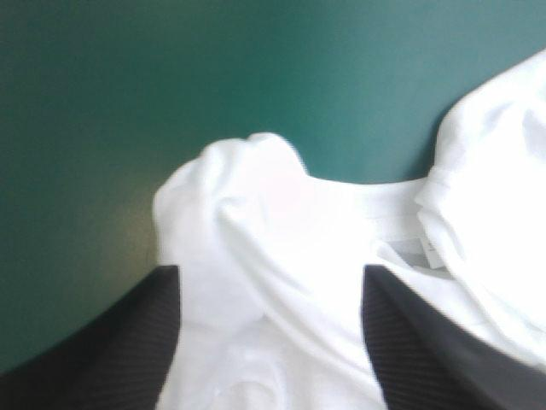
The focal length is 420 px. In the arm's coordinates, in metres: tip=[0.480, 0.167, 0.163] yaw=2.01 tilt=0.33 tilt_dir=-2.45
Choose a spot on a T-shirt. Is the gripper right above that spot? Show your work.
T-shirt: pixel (271, 243)
Where the gripper would land: (287, 240)
Offset right in the image ~ -0.008 m
Offset up in the image ~ -0.001 m
Image right, in the arm's axes = (cos(yaw), sin(yaw)) = (cos(2.01), sin(2.01)) = (-0.425, 0.905)
Image up, in the arm's axes = (-sin(yaw), cos(yaw)) = (-0.905, -0.425)
Move = offset right * image right + offset up * image up = -0.008 * (-0.425, 0.905) + (-0.001) * (-0.905, -0.425) = (0.004, -0.007) m
Goal = tip + move = (0.480, 0.167) + (0.004, -0.007) = (0.484, 0.160) m
Length of the move = sqrt(0.004**2 + (-0.007)**2) = 0.008 m
Lined up (within 0.02 m)? 0.008 < 0.02, so yes
